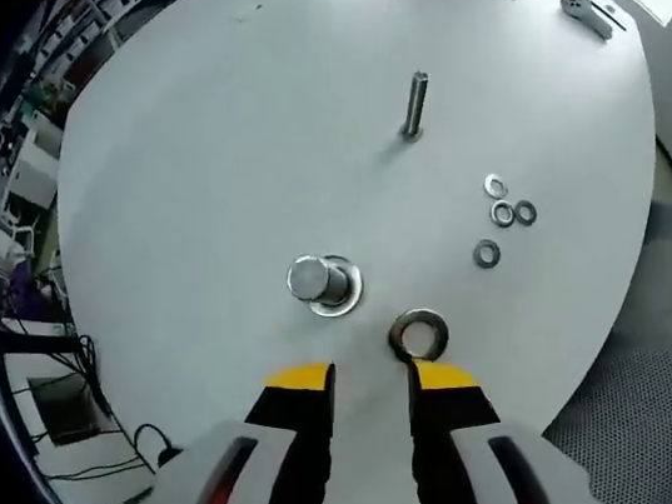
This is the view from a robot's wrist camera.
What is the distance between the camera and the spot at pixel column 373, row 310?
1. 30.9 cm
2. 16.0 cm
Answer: 2
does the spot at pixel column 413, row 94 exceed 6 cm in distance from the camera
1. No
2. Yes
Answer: 2
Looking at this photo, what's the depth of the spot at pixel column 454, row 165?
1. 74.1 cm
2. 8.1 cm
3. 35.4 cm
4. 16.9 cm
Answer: 4
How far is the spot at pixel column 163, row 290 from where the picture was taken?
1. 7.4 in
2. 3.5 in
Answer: 1
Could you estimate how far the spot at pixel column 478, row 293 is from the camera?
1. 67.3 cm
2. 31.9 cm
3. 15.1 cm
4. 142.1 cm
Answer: 3
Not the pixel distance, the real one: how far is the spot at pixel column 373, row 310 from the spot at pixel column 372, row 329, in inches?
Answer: 0.5 in
